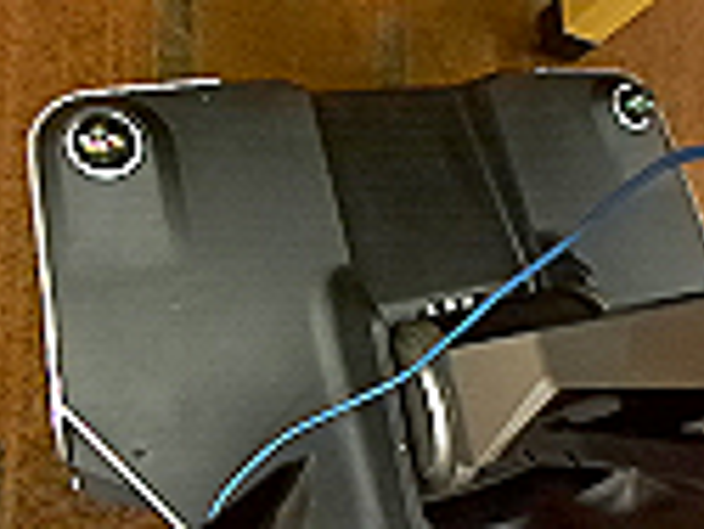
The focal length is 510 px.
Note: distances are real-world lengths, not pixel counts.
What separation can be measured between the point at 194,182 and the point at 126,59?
15.43 inches

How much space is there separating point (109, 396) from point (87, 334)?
1.86 inches

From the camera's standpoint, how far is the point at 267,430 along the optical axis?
1.249 feet

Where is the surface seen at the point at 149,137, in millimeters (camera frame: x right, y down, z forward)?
(-161, -102, 423)

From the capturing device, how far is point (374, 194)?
491 mm

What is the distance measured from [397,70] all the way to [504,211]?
40.7cm

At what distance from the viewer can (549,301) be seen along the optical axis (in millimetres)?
382

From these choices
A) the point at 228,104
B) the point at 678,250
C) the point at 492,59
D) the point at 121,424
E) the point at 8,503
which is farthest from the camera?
the point at 492,59

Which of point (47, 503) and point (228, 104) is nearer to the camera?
point (228, 104)

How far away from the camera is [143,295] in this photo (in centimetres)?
39.4

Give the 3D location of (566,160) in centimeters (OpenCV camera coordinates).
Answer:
(22.4, -10.9, 52.2)

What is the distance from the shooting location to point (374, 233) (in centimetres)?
47.7

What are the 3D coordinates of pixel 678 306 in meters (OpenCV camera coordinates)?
(0.121, 0.016, 0.182)

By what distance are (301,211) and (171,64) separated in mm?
420

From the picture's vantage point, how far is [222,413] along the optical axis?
380 millimetres

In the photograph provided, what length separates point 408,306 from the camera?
1.514 feet

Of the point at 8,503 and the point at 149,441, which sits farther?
the point at 8,503

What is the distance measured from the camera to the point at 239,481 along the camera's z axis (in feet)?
1.197

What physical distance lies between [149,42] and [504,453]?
69.5 centimetres

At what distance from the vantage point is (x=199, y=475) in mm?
366

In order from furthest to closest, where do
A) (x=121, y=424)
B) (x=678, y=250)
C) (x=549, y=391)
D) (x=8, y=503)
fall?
(x=8, y=503)
(x=678, y=250)
(x=121, y=424)
(x=549, y=391)

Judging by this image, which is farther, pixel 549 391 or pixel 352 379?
pixel 352 379

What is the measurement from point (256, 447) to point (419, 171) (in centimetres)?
29.8
